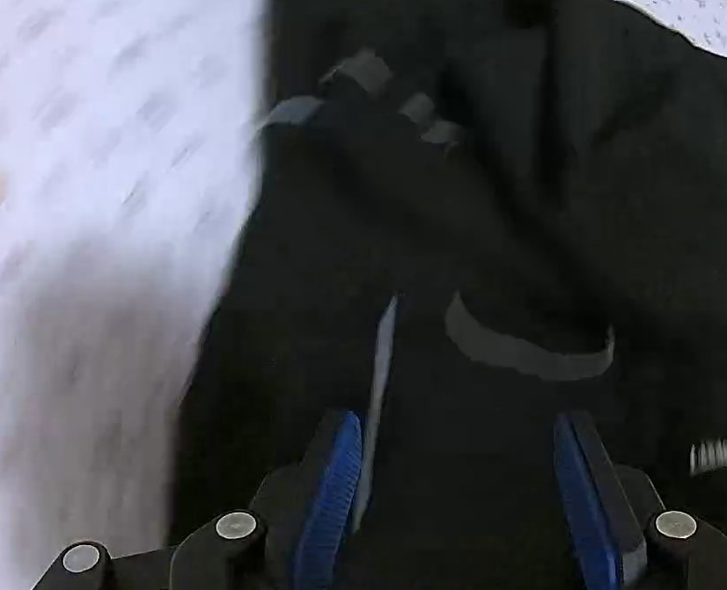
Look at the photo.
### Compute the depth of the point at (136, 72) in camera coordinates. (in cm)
Around 24.9 cm

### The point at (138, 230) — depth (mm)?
Around 234 mm

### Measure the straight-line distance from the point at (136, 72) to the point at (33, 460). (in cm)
Around 19.1 cm

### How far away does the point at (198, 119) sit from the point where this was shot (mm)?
Around 257 mm

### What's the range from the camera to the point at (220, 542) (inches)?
Around 3.0 in

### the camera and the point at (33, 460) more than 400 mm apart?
No

